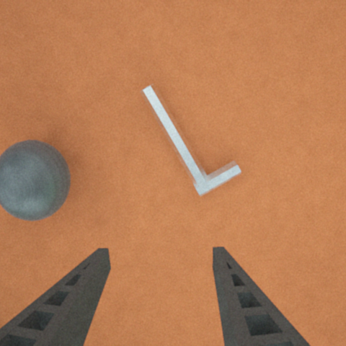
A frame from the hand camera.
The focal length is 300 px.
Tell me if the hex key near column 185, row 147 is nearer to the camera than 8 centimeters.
no
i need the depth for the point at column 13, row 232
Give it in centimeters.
17.4 centimeters
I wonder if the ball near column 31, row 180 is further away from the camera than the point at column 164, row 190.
no
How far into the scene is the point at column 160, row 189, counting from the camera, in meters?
0.169 meters
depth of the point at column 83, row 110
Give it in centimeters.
15.9 centimeters
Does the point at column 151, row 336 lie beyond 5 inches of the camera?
yes
